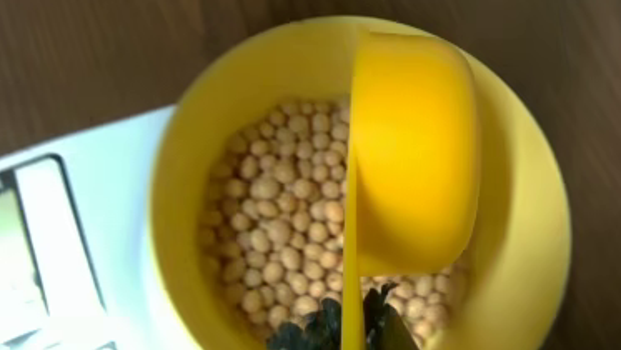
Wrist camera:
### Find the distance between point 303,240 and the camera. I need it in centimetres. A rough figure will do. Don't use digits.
eighteen centimetres

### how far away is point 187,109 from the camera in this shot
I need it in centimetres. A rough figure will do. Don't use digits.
sixteen centimetres

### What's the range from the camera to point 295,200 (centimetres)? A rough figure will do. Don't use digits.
eighteen centimetres

